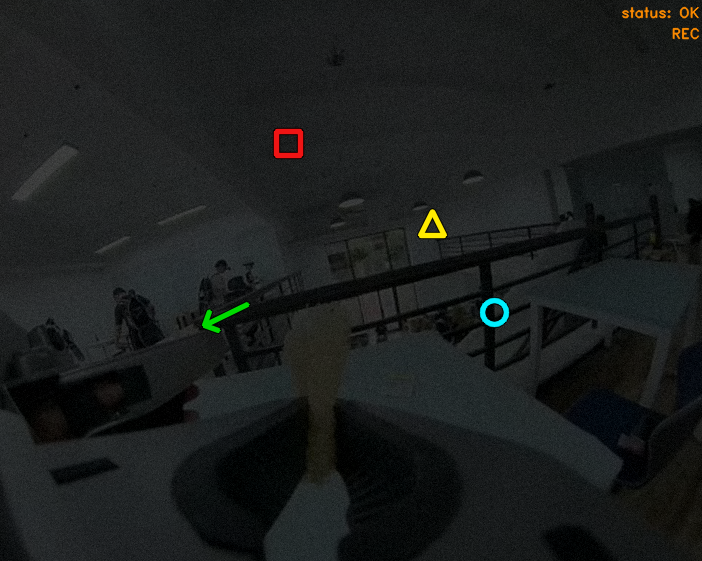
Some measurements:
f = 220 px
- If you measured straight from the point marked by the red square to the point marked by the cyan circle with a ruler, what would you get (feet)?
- 14.3 ft.
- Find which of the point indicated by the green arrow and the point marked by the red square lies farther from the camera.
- The point marked by the red square.
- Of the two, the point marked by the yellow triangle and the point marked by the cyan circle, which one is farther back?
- The point marked by the yellow triangle.
